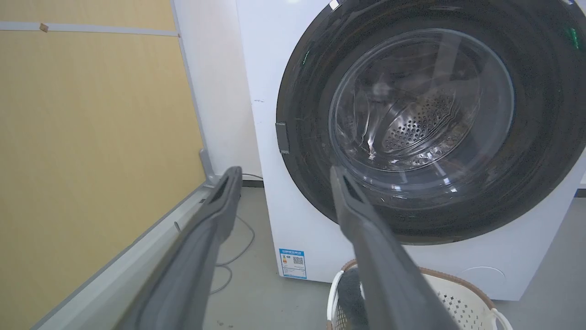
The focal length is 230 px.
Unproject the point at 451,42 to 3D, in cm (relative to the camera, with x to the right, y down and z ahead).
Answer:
(26.1, -18.6, 35.3)

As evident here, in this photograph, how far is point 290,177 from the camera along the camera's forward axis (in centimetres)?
51.2

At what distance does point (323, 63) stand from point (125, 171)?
2.572 ft

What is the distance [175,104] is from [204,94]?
16.0 centimetres

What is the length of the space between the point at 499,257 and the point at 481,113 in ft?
1.082

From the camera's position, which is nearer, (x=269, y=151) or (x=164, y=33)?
(x=269, y=151)

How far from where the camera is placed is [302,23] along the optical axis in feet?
1.252

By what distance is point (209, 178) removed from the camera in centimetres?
123.1

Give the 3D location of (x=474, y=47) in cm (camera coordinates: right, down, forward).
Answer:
(29.4, -17.7, 34.7)

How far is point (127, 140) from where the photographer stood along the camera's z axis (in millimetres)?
786

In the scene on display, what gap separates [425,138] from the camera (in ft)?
1.480

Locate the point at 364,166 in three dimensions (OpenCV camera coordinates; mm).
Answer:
(162, 18, 495)

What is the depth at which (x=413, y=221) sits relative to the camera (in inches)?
17.64

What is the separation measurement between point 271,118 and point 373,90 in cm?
20.6

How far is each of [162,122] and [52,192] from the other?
0.444m

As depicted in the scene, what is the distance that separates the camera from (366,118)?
458 mm

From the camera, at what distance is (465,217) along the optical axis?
1.358ft

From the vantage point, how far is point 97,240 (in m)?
0.693

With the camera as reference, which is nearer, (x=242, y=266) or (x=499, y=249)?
(x=499, y=249)

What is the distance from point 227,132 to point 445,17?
1014mm

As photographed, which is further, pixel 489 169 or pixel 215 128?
pixel 215 128

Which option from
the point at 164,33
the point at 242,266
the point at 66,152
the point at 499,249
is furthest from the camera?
the point at 164,33

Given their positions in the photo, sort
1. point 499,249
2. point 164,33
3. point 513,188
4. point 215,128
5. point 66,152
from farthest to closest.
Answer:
point 215,128 → point 164,33 → point 66,152 → point 499,249 → point 513,188
